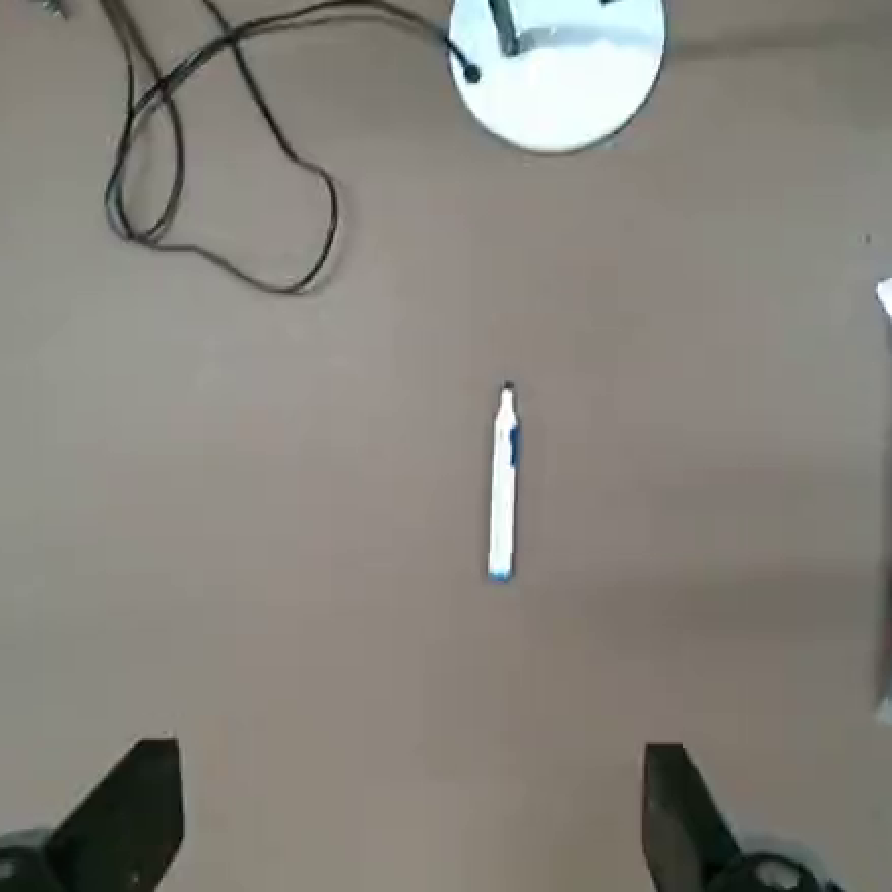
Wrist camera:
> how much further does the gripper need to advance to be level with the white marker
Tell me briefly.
Still 395mm.
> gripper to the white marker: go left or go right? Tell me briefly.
Right!
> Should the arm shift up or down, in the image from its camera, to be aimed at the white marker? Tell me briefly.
Up, toward the white marker.
